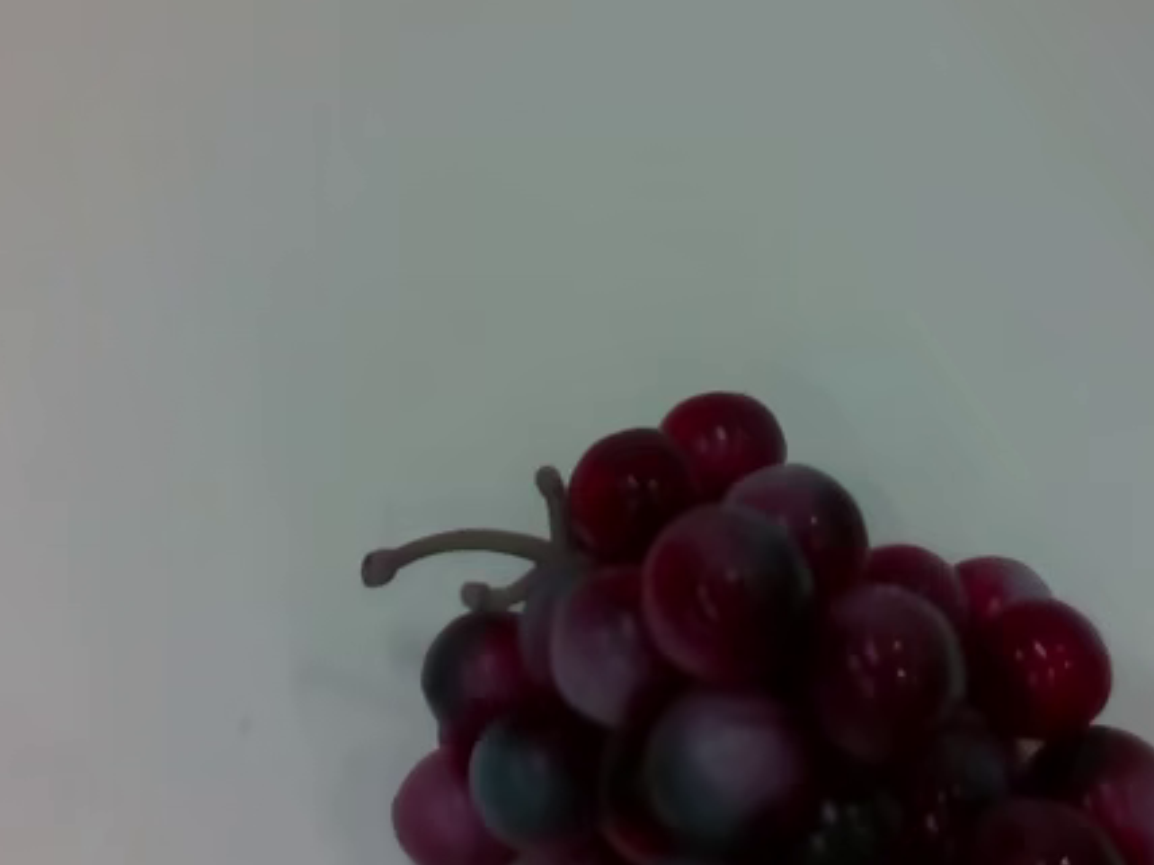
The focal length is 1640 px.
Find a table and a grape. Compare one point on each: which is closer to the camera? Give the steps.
Table: at (117, 278), depth ≈ 30.0 cm
Grape: at (802, 780), depth ≈ 18.9 cm
Comparison: 18.9 < 30.0
Answer: grape
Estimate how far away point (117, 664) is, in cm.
26.0
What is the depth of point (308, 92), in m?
0.318
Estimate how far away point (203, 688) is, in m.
0.257
